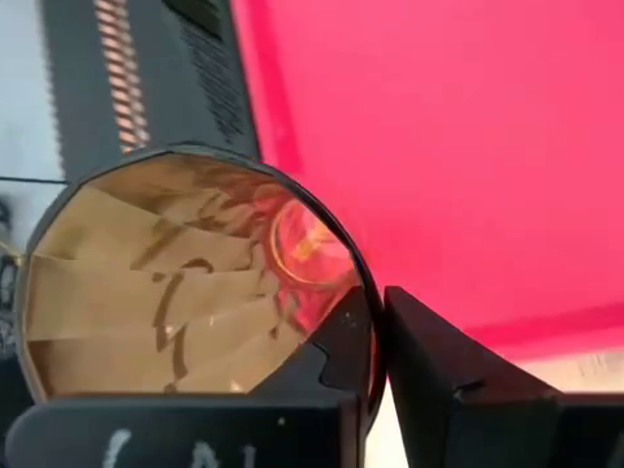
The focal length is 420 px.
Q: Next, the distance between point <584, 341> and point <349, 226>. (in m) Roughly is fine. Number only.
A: 0.16
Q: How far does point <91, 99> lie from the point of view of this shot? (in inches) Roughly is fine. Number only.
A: 79
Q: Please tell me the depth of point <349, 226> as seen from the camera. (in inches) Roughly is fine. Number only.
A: 12
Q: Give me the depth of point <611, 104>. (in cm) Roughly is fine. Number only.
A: 23
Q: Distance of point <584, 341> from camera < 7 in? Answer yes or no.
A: No
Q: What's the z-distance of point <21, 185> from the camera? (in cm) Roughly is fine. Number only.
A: 237
